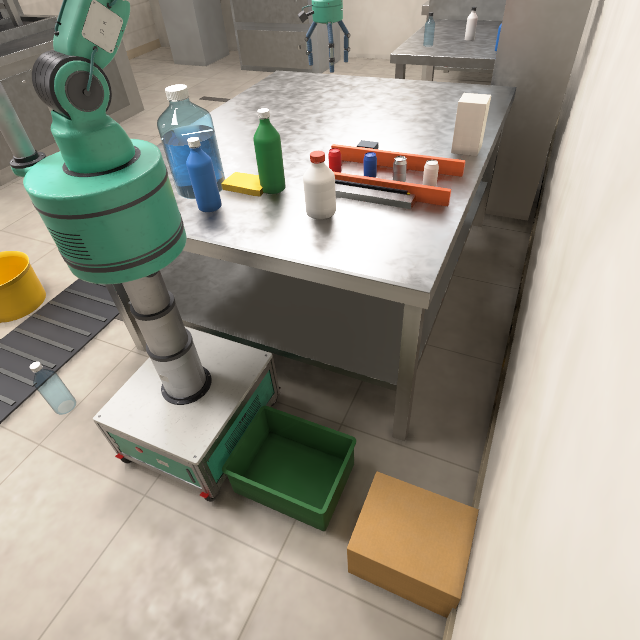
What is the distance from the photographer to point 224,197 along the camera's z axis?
1780 mm

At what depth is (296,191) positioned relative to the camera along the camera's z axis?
1.780m

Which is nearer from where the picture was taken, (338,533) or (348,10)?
(338,533)

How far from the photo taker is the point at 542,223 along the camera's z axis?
2.273m

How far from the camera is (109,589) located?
156.7 centimetres

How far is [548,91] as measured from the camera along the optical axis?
252.6cm

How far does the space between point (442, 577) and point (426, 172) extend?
1350 millimetres

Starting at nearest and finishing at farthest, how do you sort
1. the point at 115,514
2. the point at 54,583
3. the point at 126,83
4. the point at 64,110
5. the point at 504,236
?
the point at 64,110 → the point at 54,583 → the point at 115,514 → the point at 504,236 → the point at 126,83

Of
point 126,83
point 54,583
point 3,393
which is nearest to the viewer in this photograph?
point 54,583

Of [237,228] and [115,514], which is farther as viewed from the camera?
[115,514]

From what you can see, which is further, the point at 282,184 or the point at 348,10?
the point at 348,10

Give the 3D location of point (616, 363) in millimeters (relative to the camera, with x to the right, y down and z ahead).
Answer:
(303, 45, 464)

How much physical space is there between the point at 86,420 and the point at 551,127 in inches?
115.81

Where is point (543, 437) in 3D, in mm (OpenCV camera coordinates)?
(367, 193, 745)

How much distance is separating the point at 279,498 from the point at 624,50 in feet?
5.294

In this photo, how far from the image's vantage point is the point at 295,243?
4.987ft

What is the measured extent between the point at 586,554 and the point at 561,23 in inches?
108.47

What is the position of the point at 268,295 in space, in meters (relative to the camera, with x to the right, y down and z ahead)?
(-0.245, -0.116, 2.156)

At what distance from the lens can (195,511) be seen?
174.7 cm

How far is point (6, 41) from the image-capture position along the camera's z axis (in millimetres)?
4015

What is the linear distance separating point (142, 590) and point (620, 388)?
1679mm

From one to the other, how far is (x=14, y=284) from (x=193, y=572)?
6.241 ft

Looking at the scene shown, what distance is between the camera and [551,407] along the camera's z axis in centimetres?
74.6
